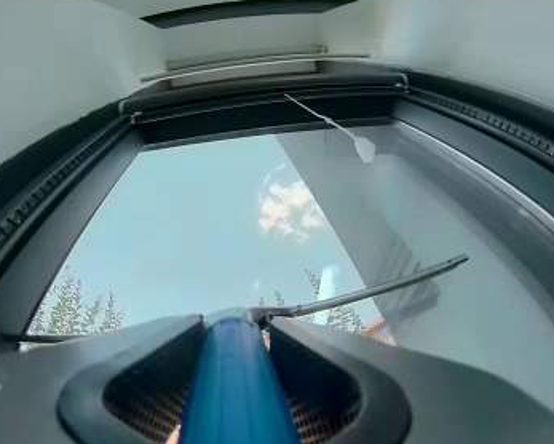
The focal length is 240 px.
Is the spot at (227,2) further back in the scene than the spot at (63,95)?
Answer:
Yes
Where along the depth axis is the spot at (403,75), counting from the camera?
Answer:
53.2 centimeters
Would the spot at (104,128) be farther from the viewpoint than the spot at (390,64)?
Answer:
No
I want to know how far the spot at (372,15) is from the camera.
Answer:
61.7 centimeters
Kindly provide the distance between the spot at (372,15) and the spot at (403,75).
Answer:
31.0 centimeters
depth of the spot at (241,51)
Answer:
98.6 centimeters
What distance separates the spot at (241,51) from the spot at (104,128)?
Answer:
91.9 centimeters
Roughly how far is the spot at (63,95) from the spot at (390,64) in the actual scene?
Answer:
83.3 centimeters
